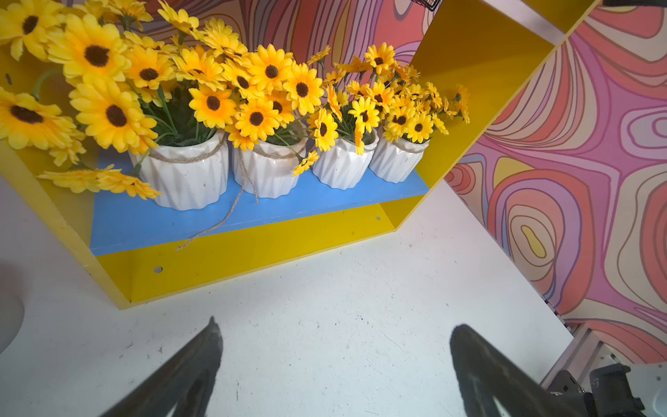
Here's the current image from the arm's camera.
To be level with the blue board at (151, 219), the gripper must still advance 15 cm.
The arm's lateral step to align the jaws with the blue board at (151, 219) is 19 cm to the left.
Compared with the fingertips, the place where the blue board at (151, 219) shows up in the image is higher.
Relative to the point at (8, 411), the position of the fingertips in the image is higher.
